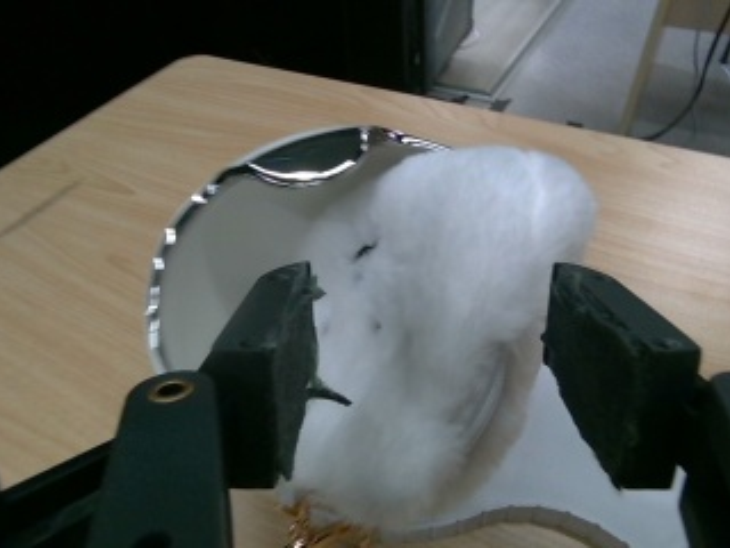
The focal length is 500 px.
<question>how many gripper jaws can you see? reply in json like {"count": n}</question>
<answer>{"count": 2}</answer>
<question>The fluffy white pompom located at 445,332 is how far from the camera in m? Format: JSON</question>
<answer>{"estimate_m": 0.111}</answer>
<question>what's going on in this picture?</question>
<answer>a dark robot gripper is open around a fluffy white thing that's lying on a shiny-rimmed round object on a light wooden table.</answer>
